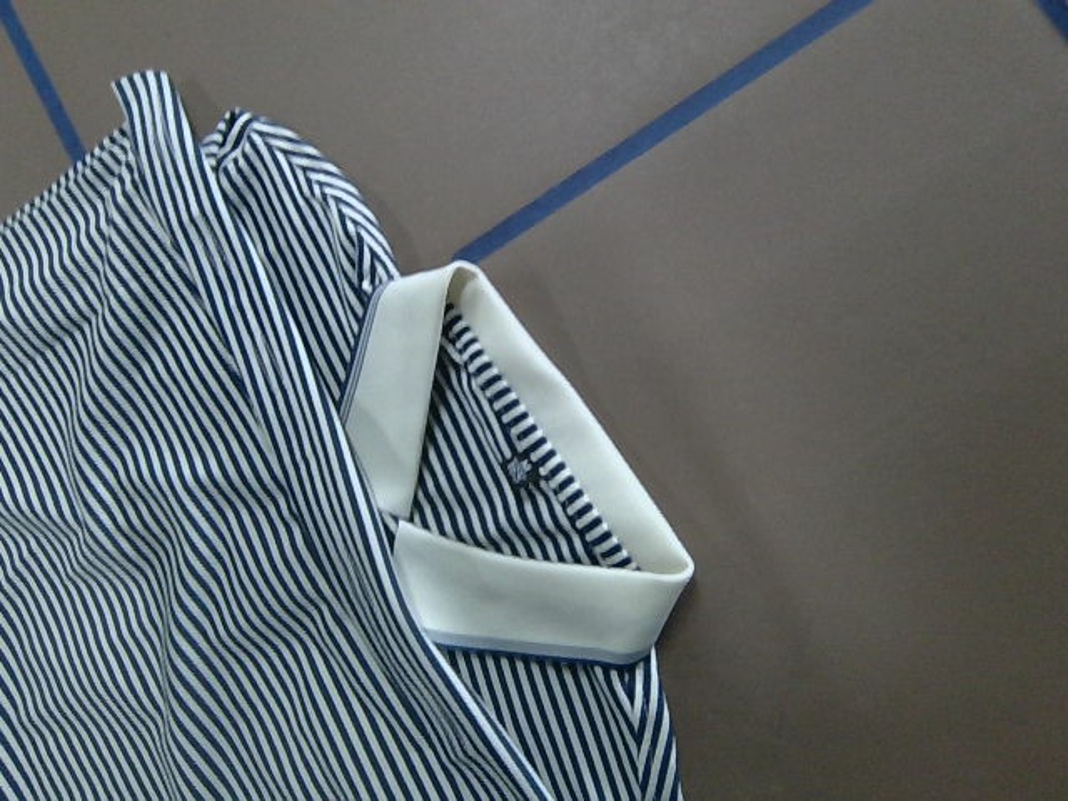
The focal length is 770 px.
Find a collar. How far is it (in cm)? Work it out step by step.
Location: (473, 596)
Endpoints: (372, 323), (602, 659)
Apparent size = √((602 − 372)² + (659 − 323)²) = 407 px
Physical size ≈ 17.3 cm
Distance from the camera = focal length × physical size / apparent size = 770 × 17.3 / 407 = 32.7 cm
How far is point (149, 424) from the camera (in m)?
0.371
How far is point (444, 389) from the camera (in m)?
0.345
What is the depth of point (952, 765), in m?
0.292
